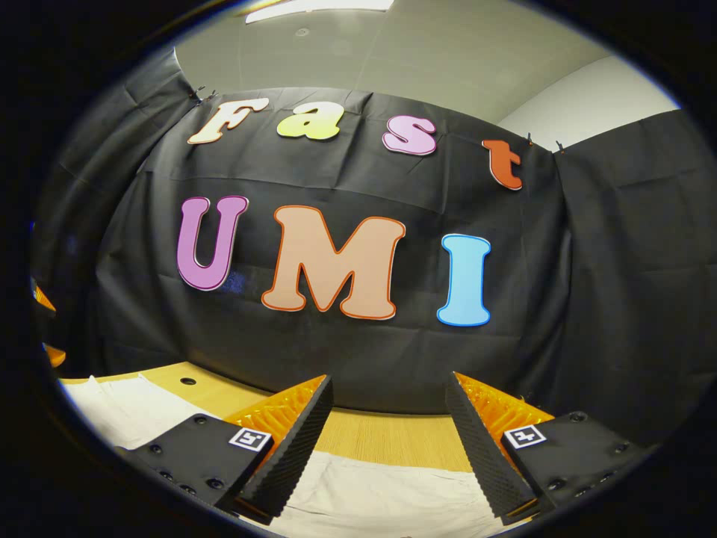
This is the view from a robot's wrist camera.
Operator: I'd like the distance from the camera to point (348, 296). Report lengths in cm. A rough figure will do. Spell it out.
Robot: Sixty-one centimetres
Operator: how far apart point (337, 249) and point (348, 296)
Report lengths in cm. A rough figure will do. Spell it out.
Robot: Fourteen centimetres
Operator: Does the camera see point (366, 108) from a shorter distance than point (503, 338)?
Robot: No
Operator: What's the z-distance of point (205, 208) from the camera? Report lengths in cm. A rough figure will do. Spell it out.
Robot: Sixty-one centimetres
Operator: How far off is point (234, 239) from whoever took this picture? Report lengths in cm. A rough figure will do. Spell it out.
Robot: Sixty-one centimetres
Operator: Checking: how far is point (337, 249) from my camera right now? Report lengths in cm. A rough figure will do. Spell it out.
Robot: Sixty-two centimetres
Operator: Say the depth of point (191, 302). Report lengths in cm. A rough figure will do. Spell it out.
Robot: Sixty-one centimetres
Operator: Please compute the straight-line distance between point (503, 338) and point (205, 208). Report lengths in cm. A rough figure will do. Spell it out.
Robot: One hundred two centimetres
